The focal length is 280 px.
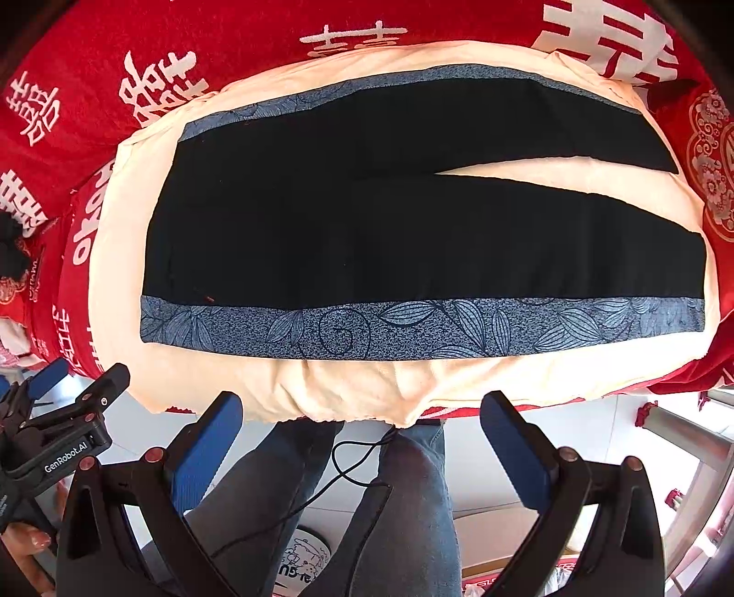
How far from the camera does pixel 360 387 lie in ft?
0.938

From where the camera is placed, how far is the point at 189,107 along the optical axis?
33.5cm

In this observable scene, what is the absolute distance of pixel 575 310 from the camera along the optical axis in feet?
0.691

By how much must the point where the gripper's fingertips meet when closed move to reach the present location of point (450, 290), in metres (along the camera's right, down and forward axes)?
(0.076, -0.054, 0.104)

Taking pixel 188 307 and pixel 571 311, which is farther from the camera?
pixel 188 307

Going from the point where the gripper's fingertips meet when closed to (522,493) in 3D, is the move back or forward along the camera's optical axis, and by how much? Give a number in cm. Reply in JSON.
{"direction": "back", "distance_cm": 6.2}

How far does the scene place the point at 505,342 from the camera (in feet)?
0.753

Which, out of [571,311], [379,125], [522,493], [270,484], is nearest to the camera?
[522,493]

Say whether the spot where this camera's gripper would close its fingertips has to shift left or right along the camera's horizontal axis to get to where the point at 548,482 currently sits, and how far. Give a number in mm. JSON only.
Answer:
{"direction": "right", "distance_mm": 51}

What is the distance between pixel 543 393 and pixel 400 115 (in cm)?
34.3

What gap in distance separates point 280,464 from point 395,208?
0.413 m

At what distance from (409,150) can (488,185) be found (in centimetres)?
8.8

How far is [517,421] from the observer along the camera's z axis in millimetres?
82

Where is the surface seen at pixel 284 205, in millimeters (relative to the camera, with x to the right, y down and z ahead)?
(-80, -111, 276)

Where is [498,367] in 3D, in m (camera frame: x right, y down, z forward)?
(0.133, 0.054, 0.245)

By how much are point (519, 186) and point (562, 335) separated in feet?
0.485

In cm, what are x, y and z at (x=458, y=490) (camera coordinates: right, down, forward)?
(28.7, 52.0, 66.8)

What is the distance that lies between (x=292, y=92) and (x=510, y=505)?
114.0 cm

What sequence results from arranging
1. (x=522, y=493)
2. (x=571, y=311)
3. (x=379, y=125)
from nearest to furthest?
(x=522, y=493) → (x=571, y=311) → (x=379, y=125)

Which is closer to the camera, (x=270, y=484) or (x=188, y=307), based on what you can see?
(x=188, y=307)

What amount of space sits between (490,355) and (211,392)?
326 mm

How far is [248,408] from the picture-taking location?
328 mm

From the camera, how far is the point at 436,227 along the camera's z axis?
231 millimetres

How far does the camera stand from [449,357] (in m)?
0.242

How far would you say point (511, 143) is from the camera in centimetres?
23.1

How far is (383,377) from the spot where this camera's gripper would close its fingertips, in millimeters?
149

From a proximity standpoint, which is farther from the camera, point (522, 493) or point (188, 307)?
point (188, 307)
